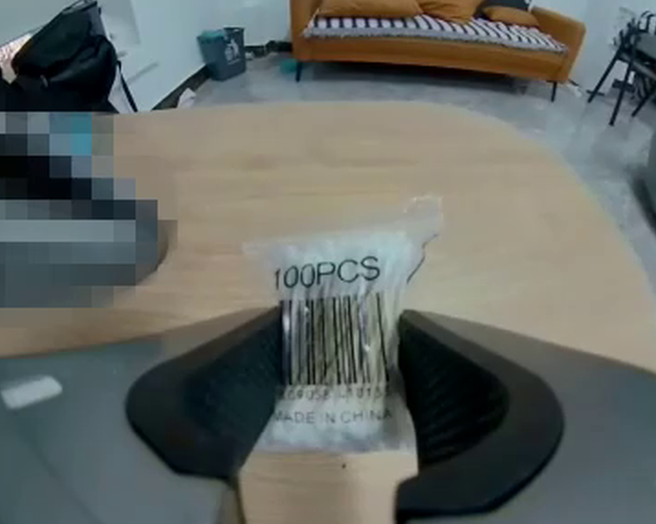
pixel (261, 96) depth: 131.0 cm
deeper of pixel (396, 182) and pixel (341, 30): pixel (341, 30)
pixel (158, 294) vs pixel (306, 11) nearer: pixel (158, 294)
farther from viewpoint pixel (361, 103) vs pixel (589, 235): pixel (361, 103)
